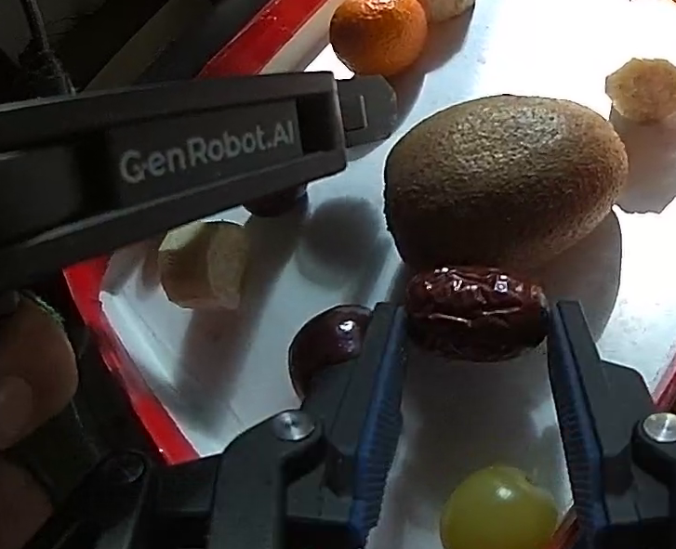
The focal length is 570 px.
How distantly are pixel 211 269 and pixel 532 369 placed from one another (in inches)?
3.83

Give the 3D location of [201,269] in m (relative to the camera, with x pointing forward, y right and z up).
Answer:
(0.174, -0.042, 0.000)

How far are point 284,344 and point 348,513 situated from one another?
4.07 inches

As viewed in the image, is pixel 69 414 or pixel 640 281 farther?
pixel 69 414

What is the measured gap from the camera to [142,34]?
4.764ft

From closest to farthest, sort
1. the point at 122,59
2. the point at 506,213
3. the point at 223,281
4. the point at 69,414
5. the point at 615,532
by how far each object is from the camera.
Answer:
the point at 615,532
the point at 506,213
the point at 223,281
the point at 69,414
the point at 122,59

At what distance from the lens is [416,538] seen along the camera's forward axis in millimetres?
131

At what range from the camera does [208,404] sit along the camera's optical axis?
0.594 ft

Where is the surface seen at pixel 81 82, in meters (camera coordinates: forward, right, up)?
(1.452, -0.757, 0.499)

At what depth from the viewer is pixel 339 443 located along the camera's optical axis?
0.083m

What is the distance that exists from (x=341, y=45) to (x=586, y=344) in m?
0.143

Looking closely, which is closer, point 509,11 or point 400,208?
point 400,208

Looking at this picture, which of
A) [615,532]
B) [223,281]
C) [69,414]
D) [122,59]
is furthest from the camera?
[122,59]

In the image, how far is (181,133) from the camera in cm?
6.8

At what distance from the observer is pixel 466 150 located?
12.8 centimetres

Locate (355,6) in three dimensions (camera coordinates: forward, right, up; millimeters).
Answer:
(187, 3, 93)

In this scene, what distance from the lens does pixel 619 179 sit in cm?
12.4

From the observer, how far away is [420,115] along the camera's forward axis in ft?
0.623

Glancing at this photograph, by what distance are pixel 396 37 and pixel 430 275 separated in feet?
0.346

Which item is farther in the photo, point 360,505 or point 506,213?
point 506,213

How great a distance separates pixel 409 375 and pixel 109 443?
12.4 cm

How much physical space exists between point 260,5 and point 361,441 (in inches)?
10.20

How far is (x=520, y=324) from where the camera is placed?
112 millimetres
